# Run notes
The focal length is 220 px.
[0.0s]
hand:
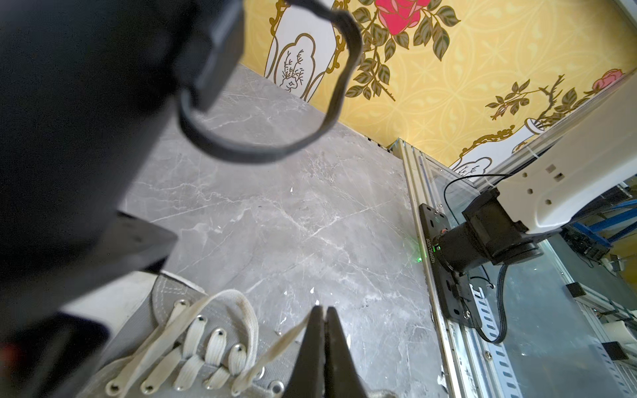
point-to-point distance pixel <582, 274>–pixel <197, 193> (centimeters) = 106
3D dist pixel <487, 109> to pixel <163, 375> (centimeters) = 69
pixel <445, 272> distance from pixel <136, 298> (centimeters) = 39
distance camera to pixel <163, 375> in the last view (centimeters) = 13
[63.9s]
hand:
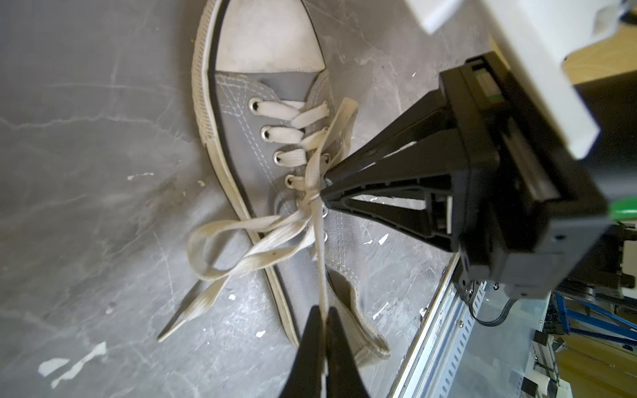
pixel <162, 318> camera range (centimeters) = 13
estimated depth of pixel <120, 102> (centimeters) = 12
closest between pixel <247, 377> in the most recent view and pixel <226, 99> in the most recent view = pixel <226, 99> in the most recent view
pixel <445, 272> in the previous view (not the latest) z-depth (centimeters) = 36
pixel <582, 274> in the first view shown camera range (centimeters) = 68
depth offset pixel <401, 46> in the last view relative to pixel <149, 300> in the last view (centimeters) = 12
